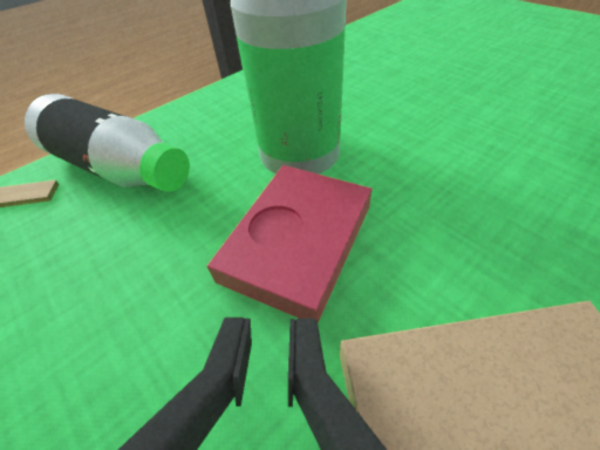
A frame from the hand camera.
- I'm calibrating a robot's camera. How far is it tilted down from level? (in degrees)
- 50 degrees
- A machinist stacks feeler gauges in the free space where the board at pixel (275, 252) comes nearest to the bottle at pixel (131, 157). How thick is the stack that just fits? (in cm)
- 6.1 centimeters
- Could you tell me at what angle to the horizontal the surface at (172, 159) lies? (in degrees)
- 90 degrees
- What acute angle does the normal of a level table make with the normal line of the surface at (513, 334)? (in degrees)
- 0 degrees
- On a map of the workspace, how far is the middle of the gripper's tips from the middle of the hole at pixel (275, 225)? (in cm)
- 6.7 centimeters
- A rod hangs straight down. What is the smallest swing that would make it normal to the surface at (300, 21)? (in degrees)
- 90 degrees
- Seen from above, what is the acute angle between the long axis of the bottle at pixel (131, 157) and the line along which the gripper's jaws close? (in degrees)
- 29 degrees
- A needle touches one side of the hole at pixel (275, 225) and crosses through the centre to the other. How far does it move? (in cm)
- 3.2 centimeters
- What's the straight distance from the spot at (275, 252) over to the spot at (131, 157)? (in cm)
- 11.7 centimeters
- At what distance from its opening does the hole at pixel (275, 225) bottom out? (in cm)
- 0.3 centimeters
